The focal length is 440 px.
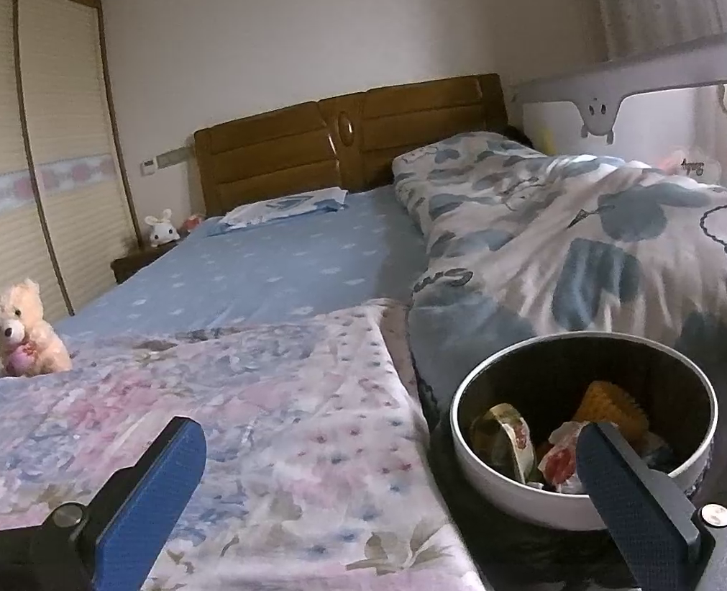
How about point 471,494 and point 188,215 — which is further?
point 188,215

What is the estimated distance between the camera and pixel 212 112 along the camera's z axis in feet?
7.706

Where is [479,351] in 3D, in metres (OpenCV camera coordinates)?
(0.116, 0.056, 0.430)

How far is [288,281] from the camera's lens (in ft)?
3.535

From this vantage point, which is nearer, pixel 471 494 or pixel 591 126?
pixel 471 494

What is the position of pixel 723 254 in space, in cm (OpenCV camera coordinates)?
(41.0, -4.7, 38.2)

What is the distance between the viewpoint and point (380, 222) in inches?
60.74

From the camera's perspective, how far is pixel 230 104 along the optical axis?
2.332 m

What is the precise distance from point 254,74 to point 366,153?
0.821 m

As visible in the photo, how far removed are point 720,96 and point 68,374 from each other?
52.65 inches

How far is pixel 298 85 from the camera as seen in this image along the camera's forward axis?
2.285 metres

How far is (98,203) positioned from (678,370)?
273.9cm

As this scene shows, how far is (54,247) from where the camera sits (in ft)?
6.039

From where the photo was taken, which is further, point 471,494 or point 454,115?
point 454,115

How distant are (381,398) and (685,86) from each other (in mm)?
1010

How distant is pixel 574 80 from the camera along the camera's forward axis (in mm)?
1357

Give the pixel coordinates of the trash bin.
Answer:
(584, 501)

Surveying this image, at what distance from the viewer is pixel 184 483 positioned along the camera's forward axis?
3.97 inches
